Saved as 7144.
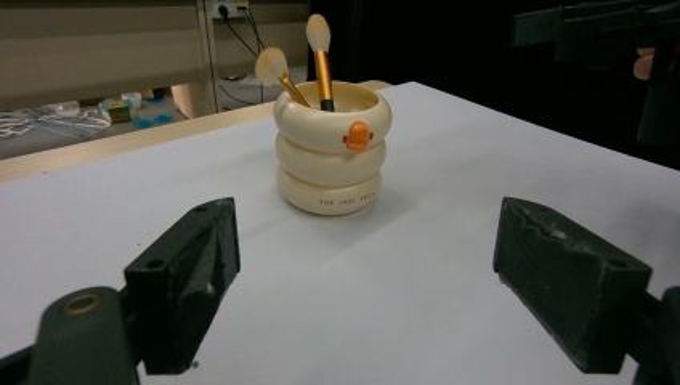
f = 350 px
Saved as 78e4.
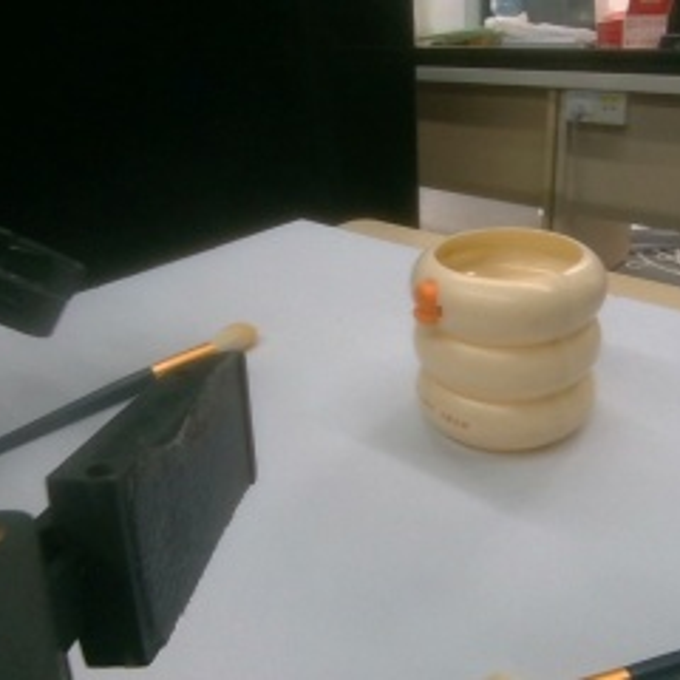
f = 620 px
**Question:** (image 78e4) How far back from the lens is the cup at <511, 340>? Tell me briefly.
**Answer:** It's about 29.9 cm away.

